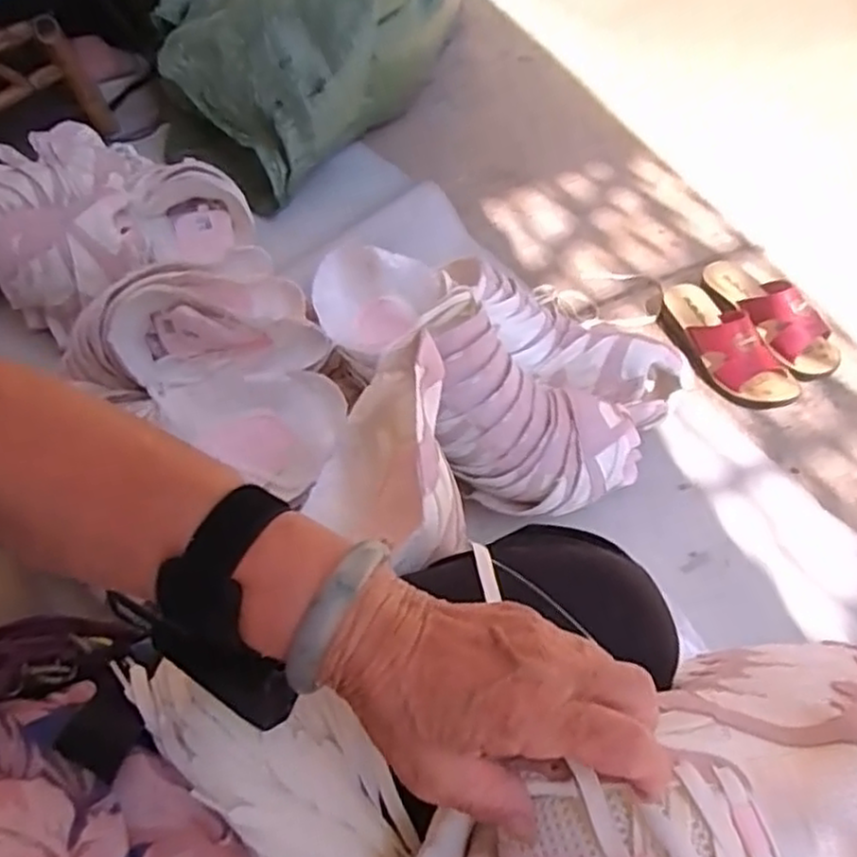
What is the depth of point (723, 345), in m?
0.944
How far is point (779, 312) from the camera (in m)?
0.969
